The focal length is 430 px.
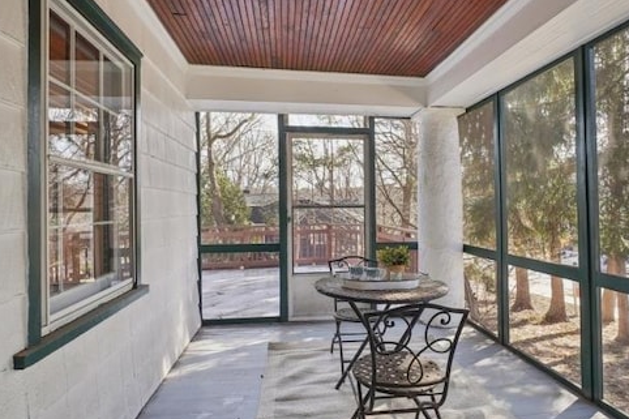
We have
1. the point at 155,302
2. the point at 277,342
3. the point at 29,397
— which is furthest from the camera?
the point at 277,342

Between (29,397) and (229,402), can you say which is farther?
(229,402)

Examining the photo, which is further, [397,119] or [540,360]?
[397,119]

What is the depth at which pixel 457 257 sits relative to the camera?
15.1 feet

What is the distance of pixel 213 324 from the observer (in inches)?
199

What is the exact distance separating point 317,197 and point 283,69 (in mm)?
1564

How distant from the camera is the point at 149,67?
3.28 metres

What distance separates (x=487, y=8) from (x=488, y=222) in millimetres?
2084

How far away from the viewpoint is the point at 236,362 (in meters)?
3.80

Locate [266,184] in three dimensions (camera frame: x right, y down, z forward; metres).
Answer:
(-0.56, -0.30, 5.19)

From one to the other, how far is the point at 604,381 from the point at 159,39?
4126mm

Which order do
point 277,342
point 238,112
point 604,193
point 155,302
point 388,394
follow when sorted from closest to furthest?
point 388,394 < point 604,193 < point 155,302 < point 277,342 < point 238,112

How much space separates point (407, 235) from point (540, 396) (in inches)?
108

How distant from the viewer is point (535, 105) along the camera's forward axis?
349 centimetres

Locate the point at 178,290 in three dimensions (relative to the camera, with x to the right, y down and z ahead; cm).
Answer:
(-124, 74, 403)

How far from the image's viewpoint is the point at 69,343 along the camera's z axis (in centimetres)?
201

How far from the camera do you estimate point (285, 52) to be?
13.3 feet

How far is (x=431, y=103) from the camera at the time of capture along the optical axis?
4615 millimetres

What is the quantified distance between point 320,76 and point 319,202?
1.51m

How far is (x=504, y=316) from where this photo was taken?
157 inches

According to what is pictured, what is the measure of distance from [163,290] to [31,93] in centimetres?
213

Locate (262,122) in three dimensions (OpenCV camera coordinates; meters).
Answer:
(-0.60, -1.05, 5.19)

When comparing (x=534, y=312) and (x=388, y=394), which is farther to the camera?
(x=534, y=312)
